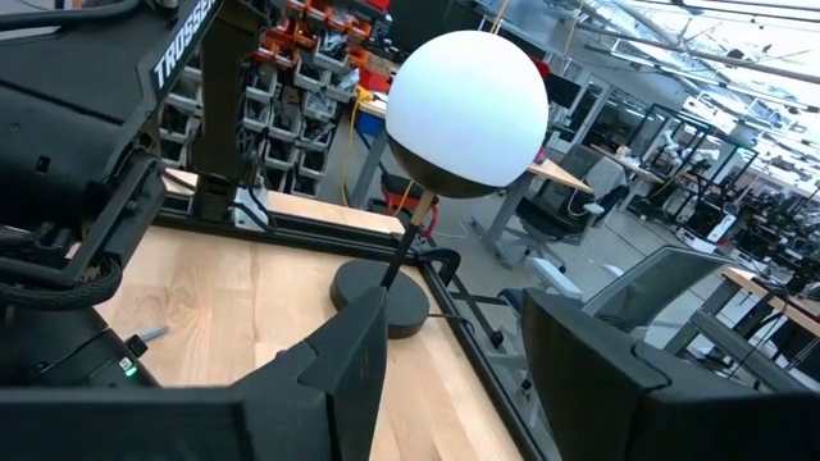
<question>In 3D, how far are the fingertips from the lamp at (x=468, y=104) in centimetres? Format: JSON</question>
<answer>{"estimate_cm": 37.4}</answer>
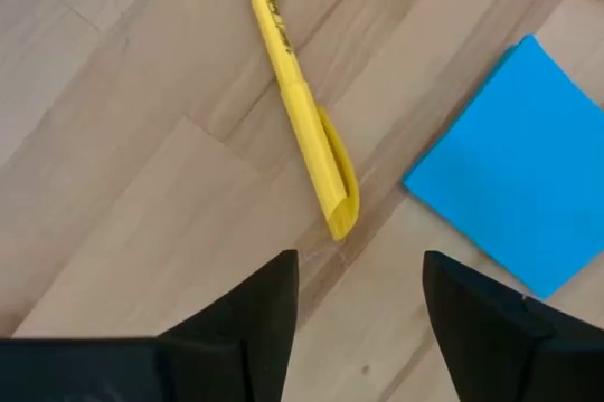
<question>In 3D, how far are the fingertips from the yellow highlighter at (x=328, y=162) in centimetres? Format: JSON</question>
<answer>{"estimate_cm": 4.2}</answer>
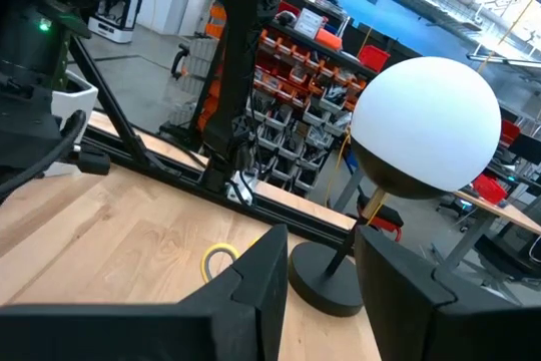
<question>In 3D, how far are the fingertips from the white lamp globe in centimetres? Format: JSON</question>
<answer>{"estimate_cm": 34.3}</answer>
